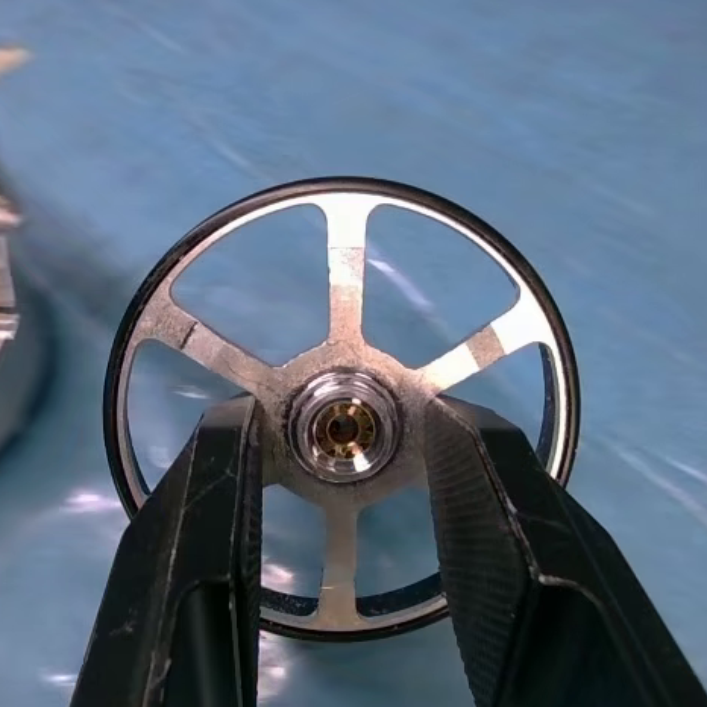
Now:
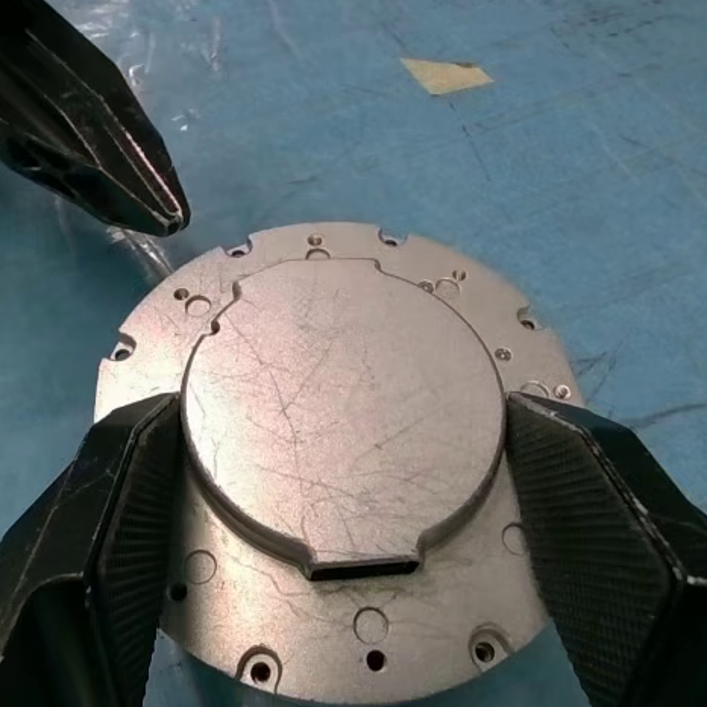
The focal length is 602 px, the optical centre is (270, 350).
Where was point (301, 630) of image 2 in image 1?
out of view
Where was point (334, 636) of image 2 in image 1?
out of view
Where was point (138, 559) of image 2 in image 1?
on the gripper
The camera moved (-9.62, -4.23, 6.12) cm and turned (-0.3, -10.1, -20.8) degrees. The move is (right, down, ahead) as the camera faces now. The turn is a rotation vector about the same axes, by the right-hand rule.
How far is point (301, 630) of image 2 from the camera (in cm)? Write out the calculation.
In image 1: out of view, so can't triangulate
Depth by eye ≈ 8.1 cm
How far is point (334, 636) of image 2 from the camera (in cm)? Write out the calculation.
In image 1: out of view, so can't triangulate
Depth by eye ≈ 8.1 cm
